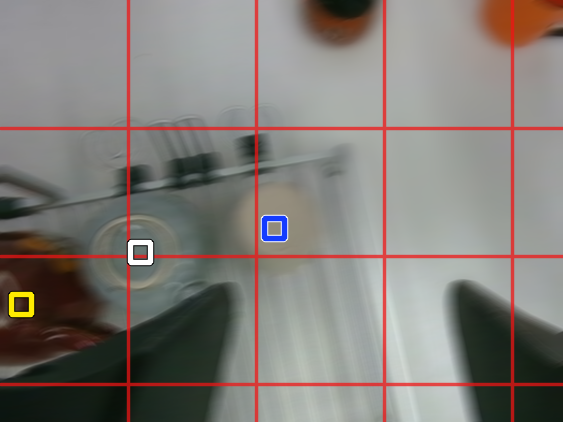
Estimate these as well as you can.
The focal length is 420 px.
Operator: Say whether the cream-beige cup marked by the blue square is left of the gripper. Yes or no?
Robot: yes
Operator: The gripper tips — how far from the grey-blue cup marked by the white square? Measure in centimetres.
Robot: That's about 20.5 centimeters.
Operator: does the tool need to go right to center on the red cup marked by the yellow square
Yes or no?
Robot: no
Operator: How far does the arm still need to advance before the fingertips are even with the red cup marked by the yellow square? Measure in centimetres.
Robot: 6.8 centimeters forward.
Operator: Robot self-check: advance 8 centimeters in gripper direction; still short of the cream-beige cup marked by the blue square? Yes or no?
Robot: yes
